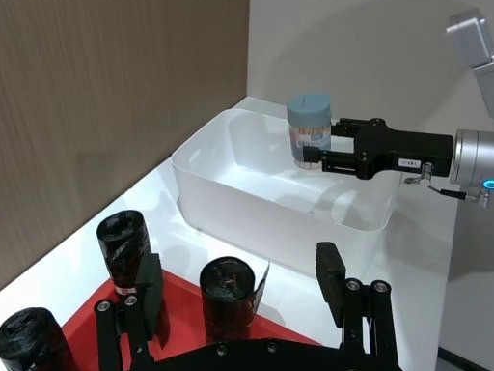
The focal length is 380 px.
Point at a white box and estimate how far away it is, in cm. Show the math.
Pixel: (246, 194)
Opposite edges: (179, 147), (381, 233)
Apparent span = sqrt((381 - 179)^2 + (233 - 147)^2) = 220 px
Real span: about 29.4 cm
Depth = focal length * real span / apparent span = 380 * 29.4 / 220 = 50.8 cm
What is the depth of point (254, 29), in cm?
87.6
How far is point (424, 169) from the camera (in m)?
0.386
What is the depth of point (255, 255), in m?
0.537
